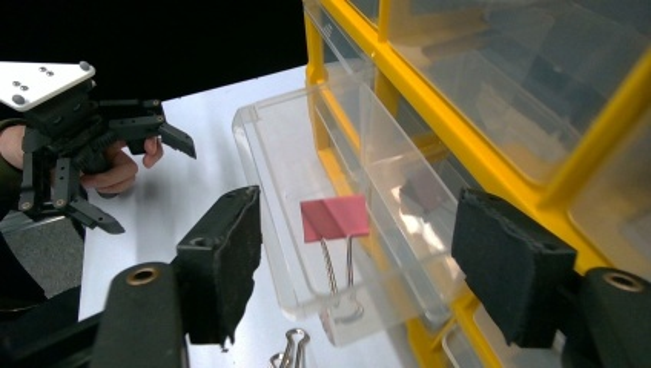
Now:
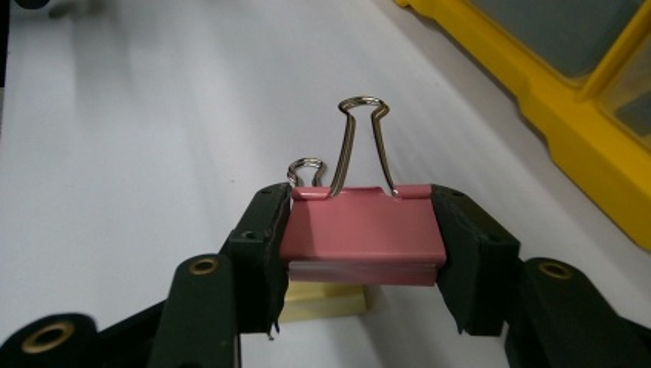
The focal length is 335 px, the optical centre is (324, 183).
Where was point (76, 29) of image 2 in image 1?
[137, 210]
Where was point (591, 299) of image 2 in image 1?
on the gripper
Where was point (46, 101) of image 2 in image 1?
[114, 273]
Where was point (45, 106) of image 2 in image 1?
[113, 276]
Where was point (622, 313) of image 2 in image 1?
out of view
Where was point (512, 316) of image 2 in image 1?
on the gripper
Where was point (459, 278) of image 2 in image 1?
on the gripper
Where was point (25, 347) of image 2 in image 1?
on the gripper
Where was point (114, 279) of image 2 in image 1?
out of view
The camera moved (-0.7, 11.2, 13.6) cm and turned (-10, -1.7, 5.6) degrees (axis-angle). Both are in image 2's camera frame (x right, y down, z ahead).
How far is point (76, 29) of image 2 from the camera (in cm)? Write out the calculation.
Match in image 1: (137, 210)
Lens distortion: small
With the camera's turn undone = (137, 210) rotated by (10, 1.7, -5.6) degrees = (151, 169)
Disparity in y = 169 - 29 = 140 px
Pixels from centre = 169 - 183 = -14 px
Depth = (focal length × move down - pixels from centre × move ahead) / disparity = (335 × 11.2 - (-14) × 13.6) / 140 = (3752 - (-190.4)) / 140 = 3942.4 / 140 = 28.2 cm
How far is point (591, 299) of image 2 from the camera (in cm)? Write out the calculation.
Match in image 1: it moves with the camera, so can't triangulate
Depth ≈ 5.5 cm
